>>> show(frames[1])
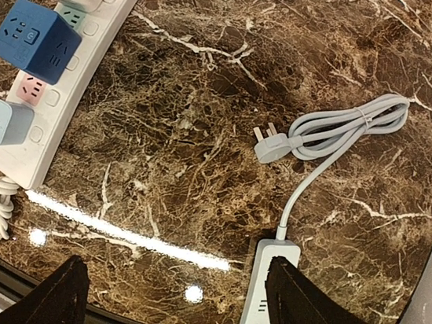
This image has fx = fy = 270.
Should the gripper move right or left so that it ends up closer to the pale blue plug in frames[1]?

left

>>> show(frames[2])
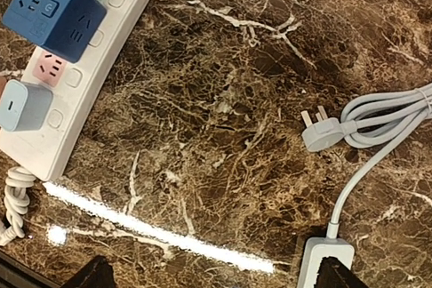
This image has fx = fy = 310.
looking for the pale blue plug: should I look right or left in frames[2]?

left

